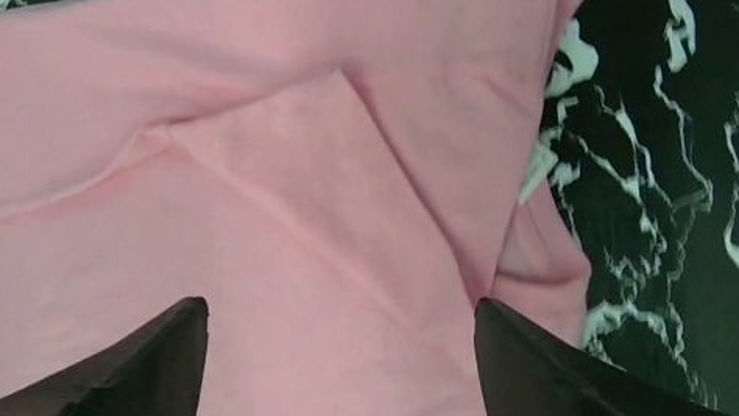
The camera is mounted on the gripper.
1. If one arm comes in from the left edge of the photo and another from the right, which arm is farther from the white label at x=543, y=161, left or right? Format: JSON
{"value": "left"}
2. If the image were rotated by four quarter turns, would the white label at x=543, y=161 sit on the right or left? Format: JSON
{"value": "right"}
